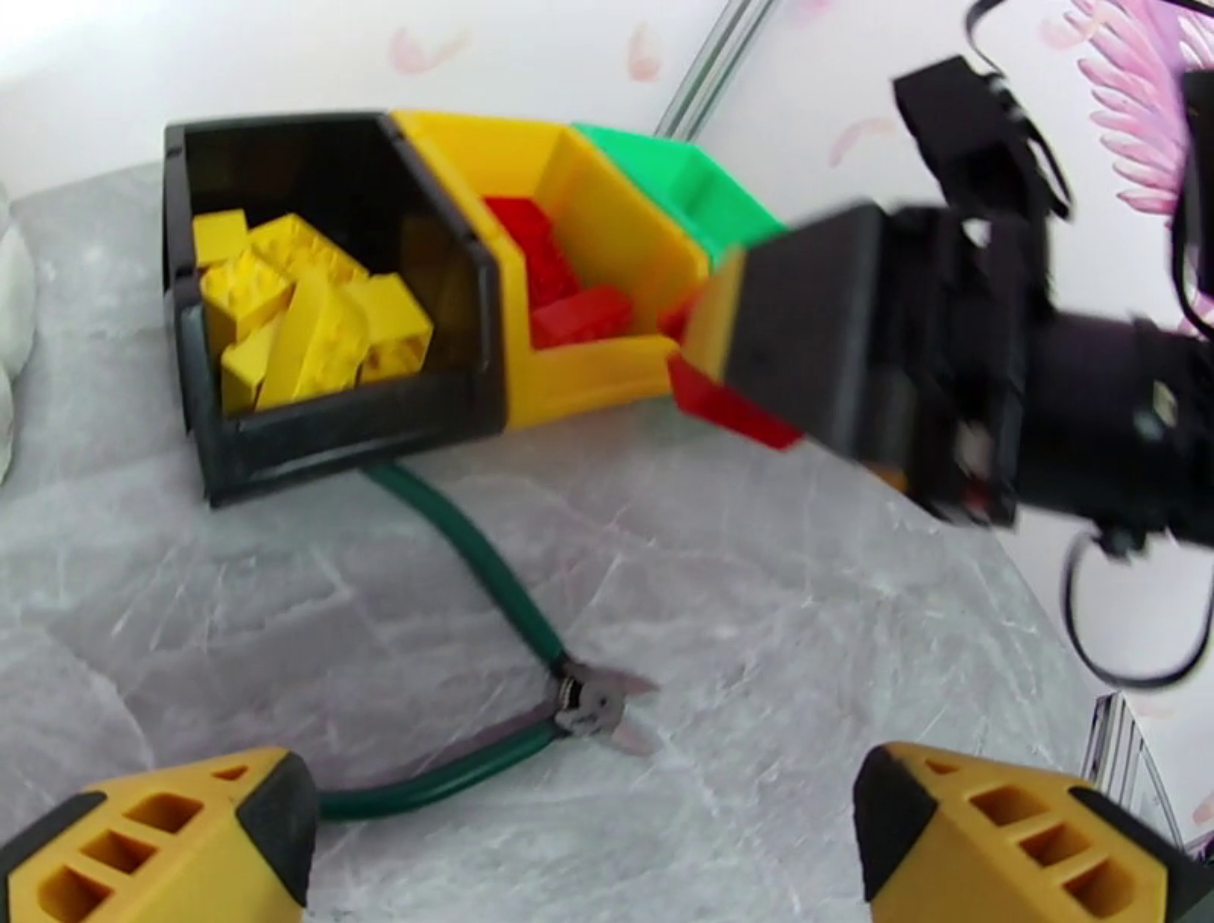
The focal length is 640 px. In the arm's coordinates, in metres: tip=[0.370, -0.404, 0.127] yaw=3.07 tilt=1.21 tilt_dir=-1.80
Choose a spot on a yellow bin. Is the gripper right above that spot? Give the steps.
Yellow bin: at (607, 229)
Spot straight below the gripper: (448, 847)
Offset right in the image ≈ 0.036 m
Offset up in the image ≈ 0.299 m
Image right, in the arm's axes = (cos(yaw), sin(yaw)) = (cos(3.07), sin(3.07)) = (-0.997, 0.072)
Image up, in the arm's axes = (-sin(yaw), cos(yaw)) = (-0.072, -0.997)
Move = offset right × image right + offset up × image up = 0.036 × (-0.997, 0.072) + 0.299 × (-0.072, -0.997) = (-0.057, -0.296) m
Goal = tip + move = (0.370, -0.404) + (-0.057, -0.296) = (0.313, -0.700) m
Distance to move = √((-0.057)² + (-0.296)²) = 0.301 m
Lined up (within 0.02 m)? 0.301 ≥ 0.02, so no
